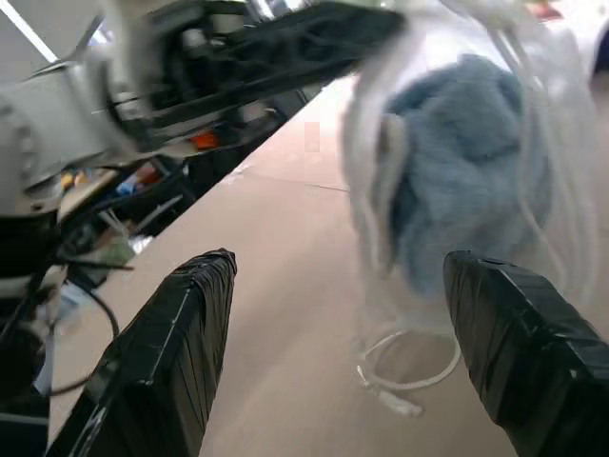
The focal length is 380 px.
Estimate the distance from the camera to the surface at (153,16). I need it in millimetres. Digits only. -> 144
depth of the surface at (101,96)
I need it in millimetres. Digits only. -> 183
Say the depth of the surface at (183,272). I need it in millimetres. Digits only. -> 79
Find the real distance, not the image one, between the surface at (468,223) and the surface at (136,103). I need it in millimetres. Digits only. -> 149
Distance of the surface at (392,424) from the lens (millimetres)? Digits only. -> 207
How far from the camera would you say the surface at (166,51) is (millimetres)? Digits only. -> 150
